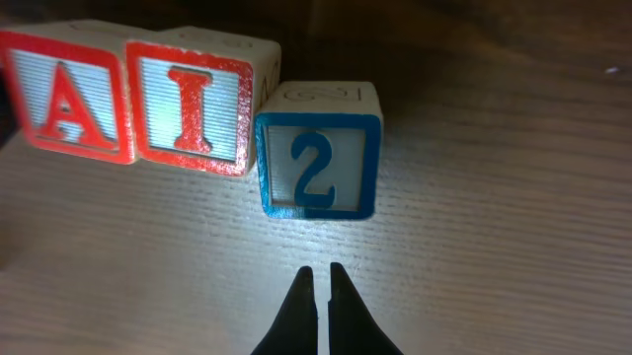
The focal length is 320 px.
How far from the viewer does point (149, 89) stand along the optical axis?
72mm

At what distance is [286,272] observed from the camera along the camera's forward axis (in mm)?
138

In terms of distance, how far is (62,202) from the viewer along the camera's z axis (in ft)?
0.432

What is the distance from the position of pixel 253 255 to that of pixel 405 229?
6.3 cm

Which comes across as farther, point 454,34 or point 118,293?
point 118,293

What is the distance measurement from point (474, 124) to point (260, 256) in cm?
9.5

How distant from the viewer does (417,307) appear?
0.461 ft

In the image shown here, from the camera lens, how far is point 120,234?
13.7cm

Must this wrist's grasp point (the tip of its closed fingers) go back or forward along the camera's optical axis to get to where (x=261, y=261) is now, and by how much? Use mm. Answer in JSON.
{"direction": "forward", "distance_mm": 42}

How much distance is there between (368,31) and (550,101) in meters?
0.057

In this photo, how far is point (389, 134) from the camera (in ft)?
0.338

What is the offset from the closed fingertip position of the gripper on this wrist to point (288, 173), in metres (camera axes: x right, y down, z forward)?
(-0.006, -0.036, -0.016)

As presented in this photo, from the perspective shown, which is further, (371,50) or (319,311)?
(319,311)

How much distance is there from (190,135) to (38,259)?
0.135 meters

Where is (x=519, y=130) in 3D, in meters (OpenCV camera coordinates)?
(0.064, -0.014, 0.098)

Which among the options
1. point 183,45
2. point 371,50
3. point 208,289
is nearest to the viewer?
point 183,45

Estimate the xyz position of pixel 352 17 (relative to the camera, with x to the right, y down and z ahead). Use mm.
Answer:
(11, -44, 88)

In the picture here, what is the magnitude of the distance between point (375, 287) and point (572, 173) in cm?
8.3

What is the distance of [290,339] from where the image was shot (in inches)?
2.31

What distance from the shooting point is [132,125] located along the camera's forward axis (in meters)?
0.077

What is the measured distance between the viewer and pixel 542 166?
103mm

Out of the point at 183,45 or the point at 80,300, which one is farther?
the point at 80,300

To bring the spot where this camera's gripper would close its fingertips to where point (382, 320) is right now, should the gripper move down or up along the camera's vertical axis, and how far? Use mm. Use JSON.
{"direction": "down", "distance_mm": 32}

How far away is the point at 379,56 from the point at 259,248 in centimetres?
8.7

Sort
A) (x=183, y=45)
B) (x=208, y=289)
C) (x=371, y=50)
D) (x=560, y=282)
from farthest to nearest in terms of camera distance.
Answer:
(x=208, y=289) → (x=560, y=282) → (x=371, y=50) → (x=183, y=45)

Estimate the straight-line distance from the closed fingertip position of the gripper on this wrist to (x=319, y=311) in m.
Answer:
0.061

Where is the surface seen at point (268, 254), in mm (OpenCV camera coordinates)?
(-19, 33, 134)
